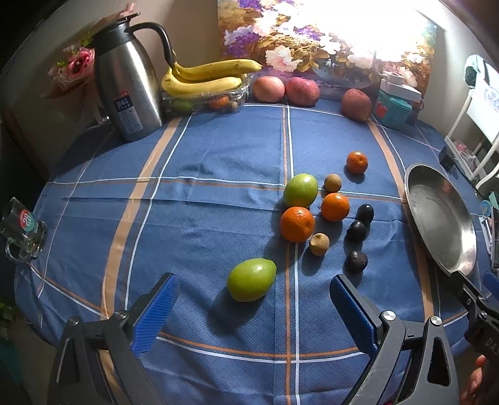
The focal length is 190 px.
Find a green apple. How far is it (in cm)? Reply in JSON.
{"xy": [250, 280], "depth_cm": 16.9}
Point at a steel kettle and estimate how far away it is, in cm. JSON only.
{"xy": [128, 90], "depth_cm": 23.8}
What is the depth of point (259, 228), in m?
0.229
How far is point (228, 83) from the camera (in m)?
0.311
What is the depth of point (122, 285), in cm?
19.1
